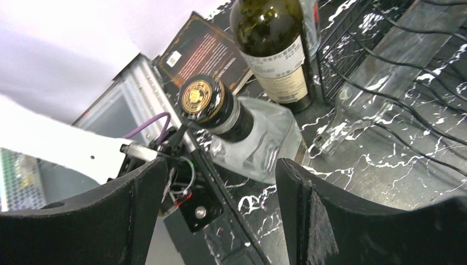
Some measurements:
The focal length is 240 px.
**Question:** If a depth image from this camera shows near things brighter, would the green wine bottle located at (266, 20) appear darker than the gold emblem?
**Answer:** yes

**Question:** Suppose a leash fixed at the camera lets a toy go as far as the gold emblem at most. Could the toy get to the green wine bottle located at (266, 20)?
**Answer:** no

